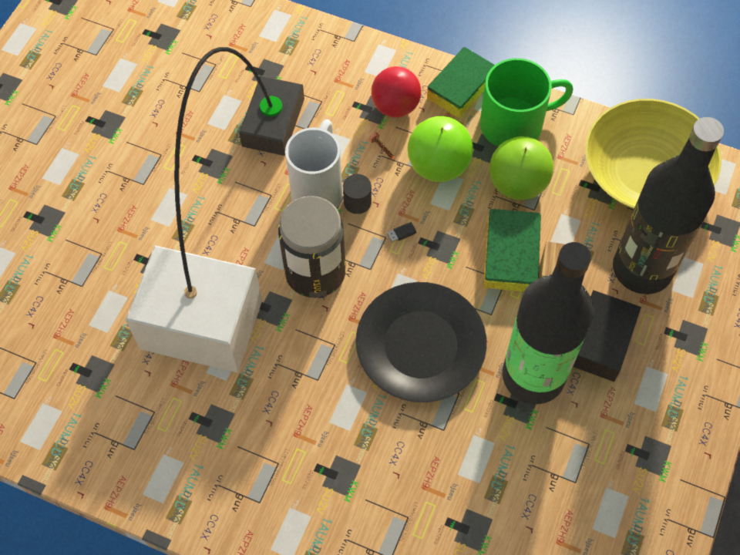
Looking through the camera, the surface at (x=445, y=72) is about 1.47 m away.
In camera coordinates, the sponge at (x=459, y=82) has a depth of 1.46 m.
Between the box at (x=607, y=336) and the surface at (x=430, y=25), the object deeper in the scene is the surface at (x=430, y=25).
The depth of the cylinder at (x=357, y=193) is 1.37 m.
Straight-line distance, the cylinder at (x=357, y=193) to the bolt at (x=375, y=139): 0.11 m.
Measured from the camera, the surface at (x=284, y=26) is 1.54 m away.
